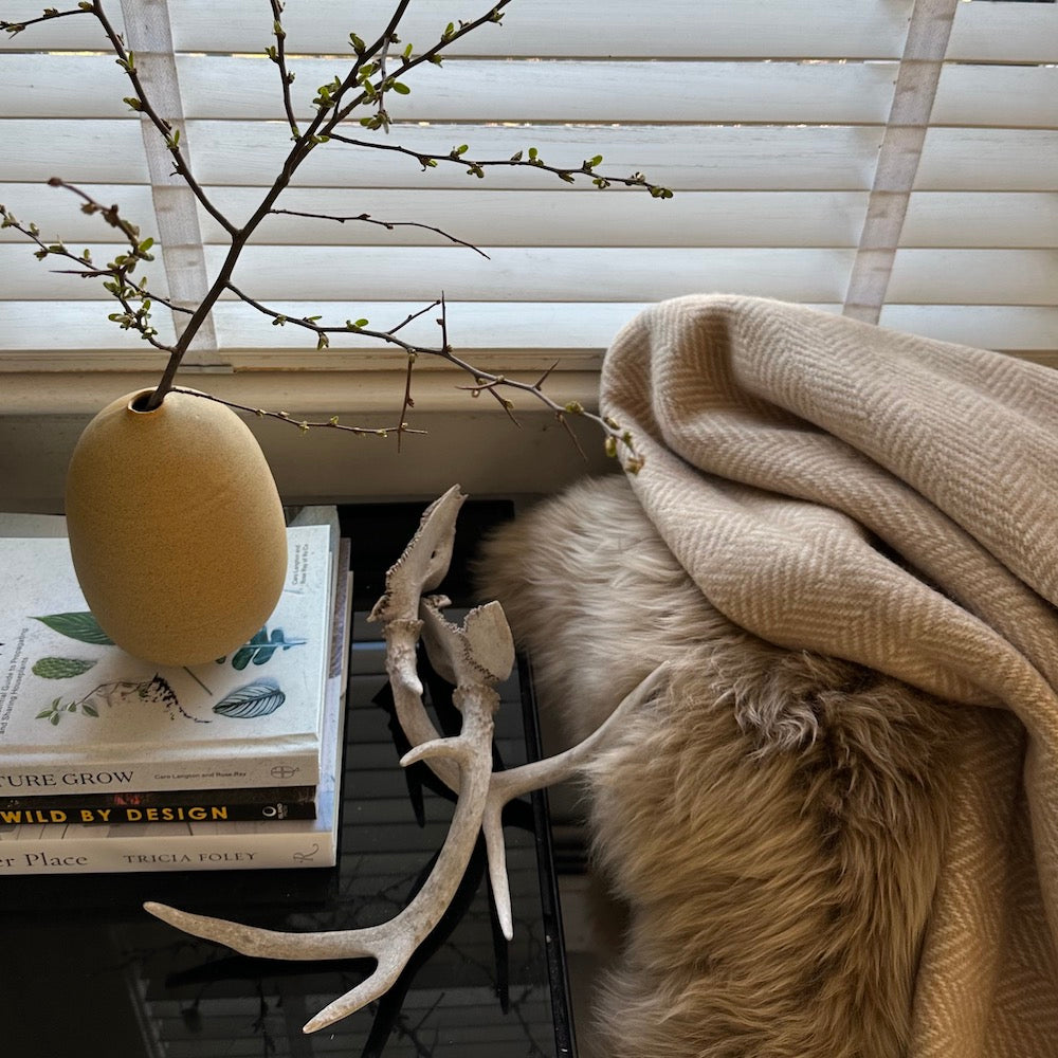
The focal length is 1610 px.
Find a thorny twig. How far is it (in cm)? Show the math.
Location: (382, 224)
Opposite edges: (274, 210), (490, 258)
Size in pixels = √((490 − 274)² + (258 − 210)²) = 221 px
True size ≈ 13.8 cm
Distance from the camera = focal length × true size ÷ size in pixels = 1610 × 13.8 ÷ 221 = 100.5 cm
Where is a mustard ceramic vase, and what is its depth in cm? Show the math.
Location: (176, 527)
Opposite edges: (146, 389), (201, 662)
Size in pixels = √((201 − 146)² + (662 − 389)²) = 278 px
True size ≈ 17.2 cm
Distance from the camera = focal length × true size ÷ size in pixels = 1610 × 17.2 ÷ 278 = 99.6 cm
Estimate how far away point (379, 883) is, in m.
1.089
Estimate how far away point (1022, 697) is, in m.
0.967
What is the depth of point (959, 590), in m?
1.023
